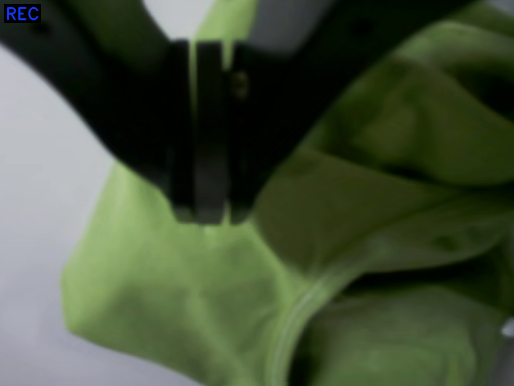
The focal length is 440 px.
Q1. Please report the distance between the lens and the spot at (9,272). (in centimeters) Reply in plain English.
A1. 21.9 cm.

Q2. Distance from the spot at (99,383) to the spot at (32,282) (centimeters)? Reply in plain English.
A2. roughly 7.3 cm

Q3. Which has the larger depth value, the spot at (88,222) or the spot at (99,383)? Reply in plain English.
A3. The spot at (99,383) sits farther back.

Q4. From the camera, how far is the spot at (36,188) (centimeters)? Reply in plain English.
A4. Roughly 20.7 cm.

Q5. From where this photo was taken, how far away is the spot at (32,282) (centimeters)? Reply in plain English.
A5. The depth is 22.3 cm.

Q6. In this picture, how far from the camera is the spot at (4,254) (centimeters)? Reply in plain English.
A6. Roughly 21.5 cm.

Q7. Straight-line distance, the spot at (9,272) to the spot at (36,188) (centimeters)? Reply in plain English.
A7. Straight line: 4.8 cm.

